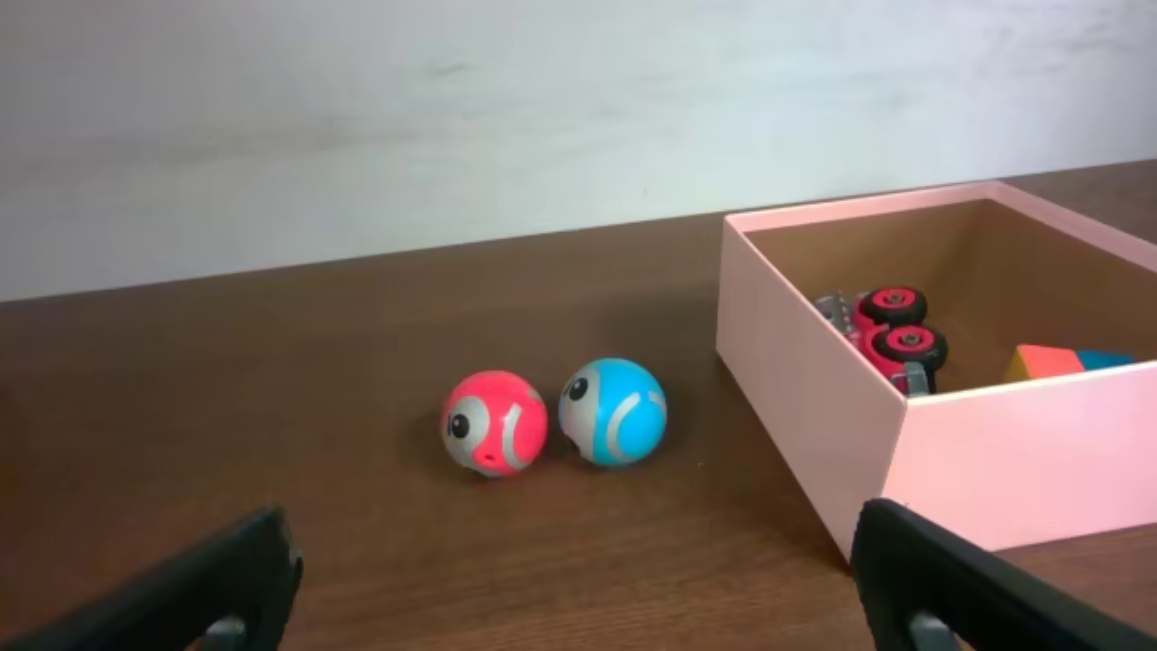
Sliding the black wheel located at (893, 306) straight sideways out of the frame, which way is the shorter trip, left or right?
Right
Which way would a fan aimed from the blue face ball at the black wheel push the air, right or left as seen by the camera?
Right
